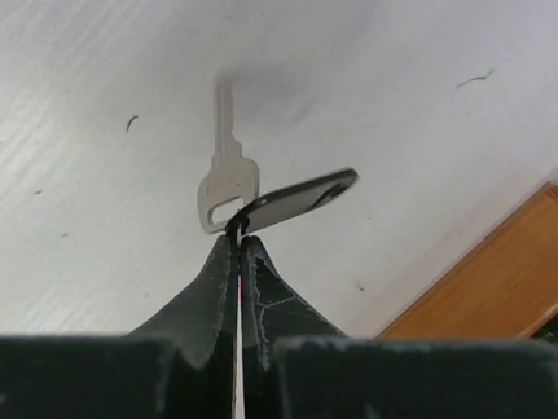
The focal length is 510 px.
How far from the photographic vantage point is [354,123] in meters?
0.195

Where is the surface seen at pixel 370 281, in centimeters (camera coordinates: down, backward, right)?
(3.5, -25.4, 4.5)

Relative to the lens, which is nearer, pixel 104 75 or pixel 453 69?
pixel 104 75

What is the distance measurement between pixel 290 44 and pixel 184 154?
0.052 metres

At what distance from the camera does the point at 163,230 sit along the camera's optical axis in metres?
0.192

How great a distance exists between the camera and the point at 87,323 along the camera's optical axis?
20.6cm

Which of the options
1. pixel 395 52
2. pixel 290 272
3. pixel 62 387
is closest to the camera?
pixel 62 387

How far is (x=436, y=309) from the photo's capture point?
26.7 centimetres

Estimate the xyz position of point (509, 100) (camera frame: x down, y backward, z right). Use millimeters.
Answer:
(-46, -216, 97)

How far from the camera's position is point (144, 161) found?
0.172 meters

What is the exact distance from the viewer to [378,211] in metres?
0.227

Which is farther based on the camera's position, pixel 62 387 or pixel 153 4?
pixel 153 4

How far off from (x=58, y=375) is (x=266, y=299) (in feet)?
0.213

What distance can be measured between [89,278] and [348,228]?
4.37 inches

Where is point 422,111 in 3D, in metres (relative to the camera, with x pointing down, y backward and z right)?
(-0.039, -0.203, 0.057)

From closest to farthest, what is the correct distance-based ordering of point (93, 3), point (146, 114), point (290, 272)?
point (93, 3) → point (146, 114) → point (290, 272)

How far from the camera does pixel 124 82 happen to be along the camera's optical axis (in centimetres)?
15.4

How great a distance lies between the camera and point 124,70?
15.2 cm

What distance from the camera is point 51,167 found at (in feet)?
0.530

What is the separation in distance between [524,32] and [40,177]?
0.188 metres

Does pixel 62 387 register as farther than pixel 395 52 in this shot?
No

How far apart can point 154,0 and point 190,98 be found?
0.034 metres

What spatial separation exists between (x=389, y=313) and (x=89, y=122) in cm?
18.7
